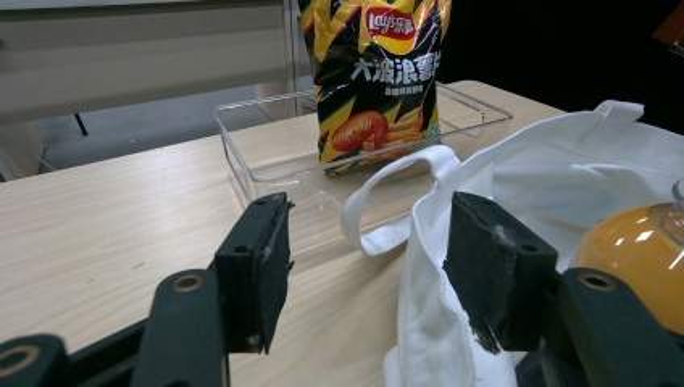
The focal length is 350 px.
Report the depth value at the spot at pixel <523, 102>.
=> About 58.2 cm
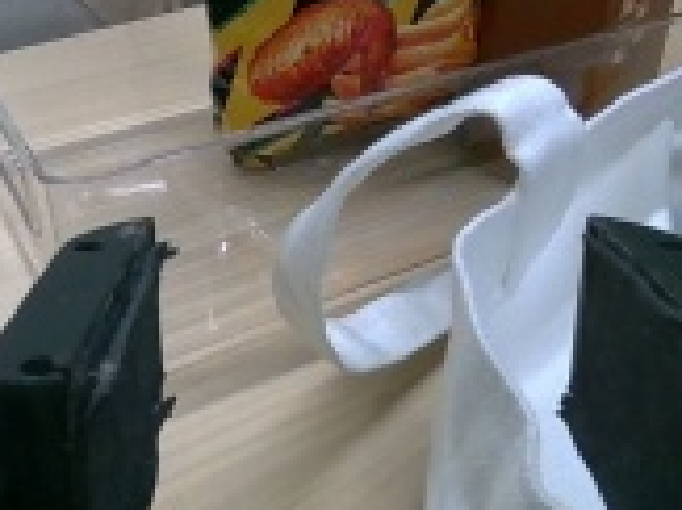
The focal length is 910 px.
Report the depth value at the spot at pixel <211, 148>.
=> About 24.6 cm
